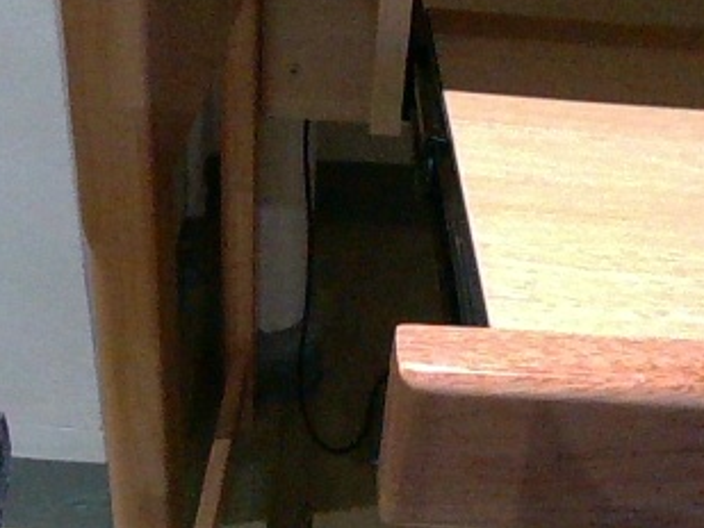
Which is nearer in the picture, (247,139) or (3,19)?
(3,19)

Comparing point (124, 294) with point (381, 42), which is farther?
point (124, 294)

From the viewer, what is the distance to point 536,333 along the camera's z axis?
0.681 ft

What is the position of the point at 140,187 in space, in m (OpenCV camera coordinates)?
(-0.096, -0.035, 0.408)

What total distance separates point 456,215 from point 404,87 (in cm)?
9.8

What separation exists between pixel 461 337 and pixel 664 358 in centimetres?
4.3

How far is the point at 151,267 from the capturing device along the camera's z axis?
0.432 metres

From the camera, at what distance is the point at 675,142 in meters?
0.340

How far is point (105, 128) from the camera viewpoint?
392 mm

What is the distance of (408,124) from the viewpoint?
40.1 cm

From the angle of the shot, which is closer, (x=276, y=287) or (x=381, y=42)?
(x=381, y=42)

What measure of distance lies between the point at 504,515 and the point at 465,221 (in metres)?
0.099

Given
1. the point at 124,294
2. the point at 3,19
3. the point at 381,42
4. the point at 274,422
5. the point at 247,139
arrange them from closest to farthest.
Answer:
the point at 381,42 → the point at 124,294 → the point at 3,19 → the point at 247,139 → the point at 274,422

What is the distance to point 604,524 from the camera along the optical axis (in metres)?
0.214

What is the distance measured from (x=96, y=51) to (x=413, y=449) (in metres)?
0.245

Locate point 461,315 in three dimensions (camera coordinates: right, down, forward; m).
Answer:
(0.029, 0.014, 0.250)

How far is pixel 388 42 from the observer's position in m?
0.367

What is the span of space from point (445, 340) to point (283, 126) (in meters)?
0.736

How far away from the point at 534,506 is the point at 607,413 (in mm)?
31

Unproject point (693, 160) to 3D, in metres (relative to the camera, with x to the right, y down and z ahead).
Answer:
(0.120, -0.037, 0.329)

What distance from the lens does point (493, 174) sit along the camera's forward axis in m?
0.307

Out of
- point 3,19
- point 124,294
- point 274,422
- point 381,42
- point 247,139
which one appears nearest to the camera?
point 381,42

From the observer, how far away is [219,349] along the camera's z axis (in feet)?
3.421
